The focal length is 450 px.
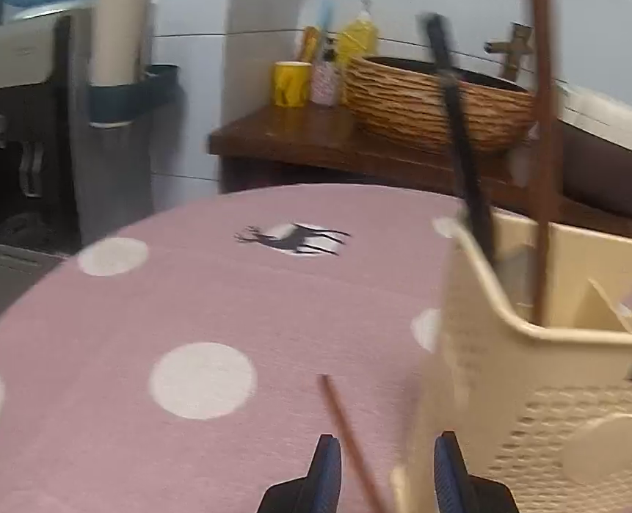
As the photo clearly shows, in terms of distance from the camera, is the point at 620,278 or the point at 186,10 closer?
the point at 620,278

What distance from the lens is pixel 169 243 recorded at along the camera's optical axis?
0.435 metres

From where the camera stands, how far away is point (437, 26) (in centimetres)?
12.3

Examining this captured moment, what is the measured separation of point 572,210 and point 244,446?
0.665 m

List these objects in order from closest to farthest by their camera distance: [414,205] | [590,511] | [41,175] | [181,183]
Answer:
[590,511]
[414,205]
[41,175]
[181,183]

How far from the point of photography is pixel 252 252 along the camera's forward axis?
427 millimetres

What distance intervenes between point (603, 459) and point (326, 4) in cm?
116.0

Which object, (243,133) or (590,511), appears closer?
(590,511)

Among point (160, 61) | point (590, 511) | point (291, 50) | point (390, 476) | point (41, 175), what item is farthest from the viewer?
point (291, 50)

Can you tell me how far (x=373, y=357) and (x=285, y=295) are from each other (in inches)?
3.79

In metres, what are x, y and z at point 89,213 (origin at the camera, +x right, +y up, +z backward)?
(-0.412, 0.091, -0.742)

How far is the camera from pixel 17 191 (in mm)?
710

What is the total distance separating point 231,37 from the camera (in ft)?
2.570

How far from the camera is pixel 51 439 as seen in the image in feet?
0.748

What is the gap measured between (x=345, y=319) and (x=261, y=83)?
30.60 inches

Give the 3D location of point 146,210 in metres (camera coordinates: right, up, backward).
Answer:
(-0.377, 0.110, -0.949)

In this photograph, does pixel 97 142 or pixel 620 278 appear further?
pixel 97 142

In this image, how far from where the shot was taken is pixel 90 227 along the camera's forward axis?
2.484ft

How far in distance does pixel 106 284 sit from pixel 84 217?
1.451 ft

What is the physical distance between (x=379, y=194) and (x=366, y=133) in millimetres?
313

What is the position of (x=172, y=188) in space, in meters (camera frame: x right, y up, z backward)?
(-0.313, 0.154, -0.939)

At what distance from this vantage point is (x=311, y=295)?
37.3cm

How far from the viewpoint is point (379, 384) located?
289 mm
